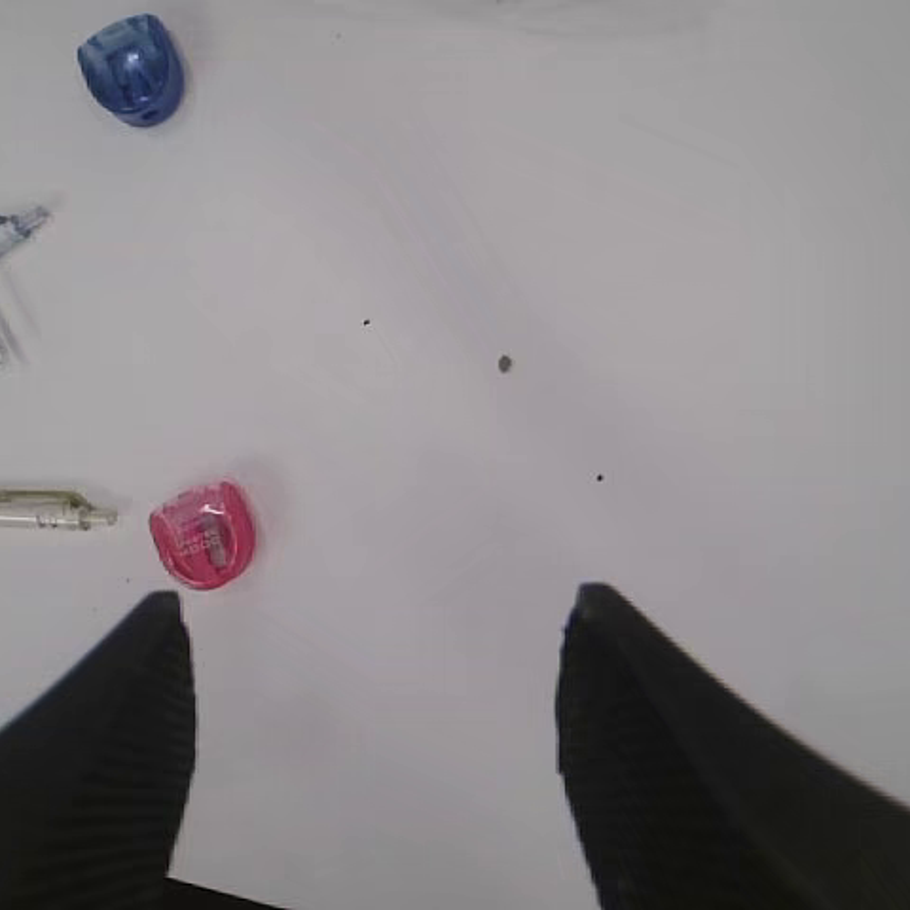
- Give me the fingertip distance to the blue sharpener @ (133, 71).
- About 31.9 cm
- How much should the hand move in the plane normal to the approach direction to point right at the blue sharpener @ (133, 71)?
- Left: 8.9 cm; up: 4.5 cm
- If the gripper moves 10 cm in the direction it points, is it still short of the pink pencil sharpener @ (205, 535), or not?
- Yes
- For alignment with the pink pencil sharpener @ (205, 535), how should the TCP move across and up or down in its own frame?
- Left: 6.2 cm; down: 12.3 cm
